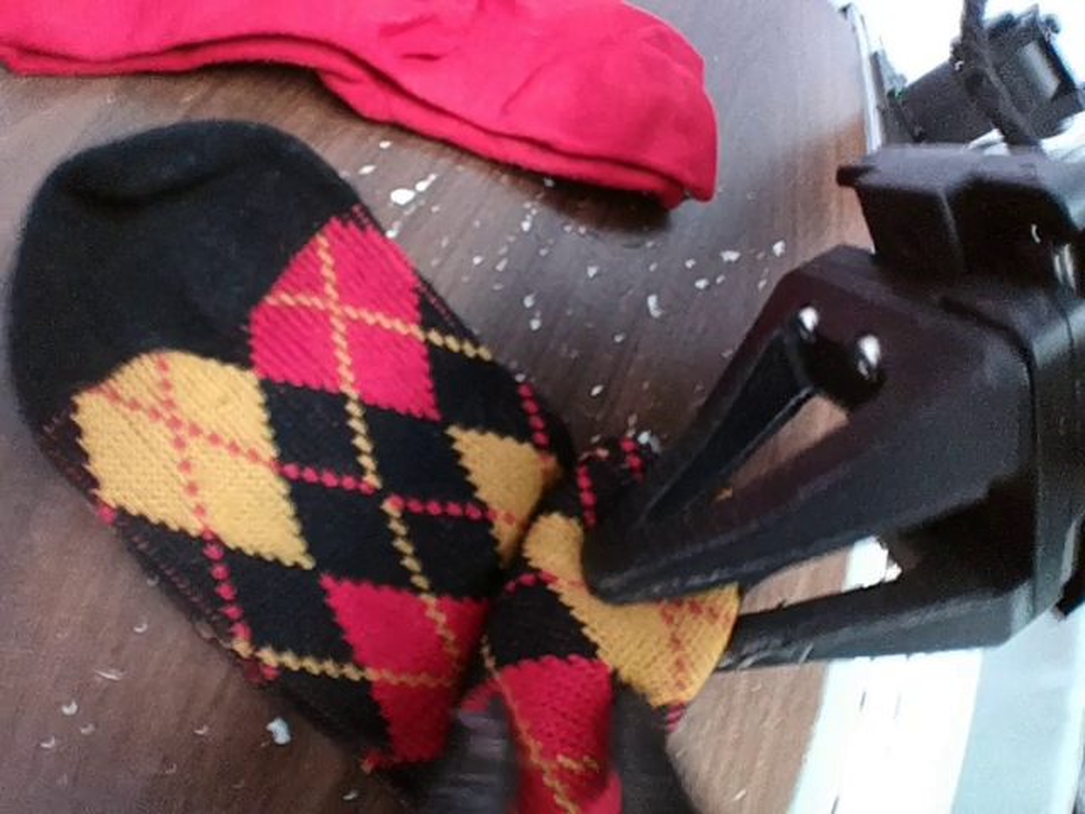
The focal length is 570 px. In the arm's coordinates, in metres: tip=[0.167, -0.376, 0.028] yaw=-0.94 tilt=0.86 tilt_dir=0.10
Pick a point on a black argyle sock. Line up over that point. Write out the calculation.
Black argyle sock: at (289, 441)
Where the gripper would land: (563, 714)
Error right in the picture: about -0.049 m
Error up in the picture: about 0.046 m
Picture right, in the arm's axes = (cos(yaw), sin(yaw)) = (cos(-0.94), sin(-0.94)) = (0.590, -0.808)
Picture up, in the arm's axes = (-sin(yaw), cos(yaw)) = (0.808, 0.590)
Move = error right * picture right + error up * picture up = -0.049 * (0.590, -0.808) + 0.046 * (0.808, 0.590) = (0.008, 0.067) m
Goal = tip + move = (0.167, -0.376) + (0.008, 0.067) = (0.175, -0.309) m
Distance to move = sqrt(0.008^2 + 0.067^2) = 0.067 m
Lined up already (within 0.02 m)? 0.067 >= 0.02, so no
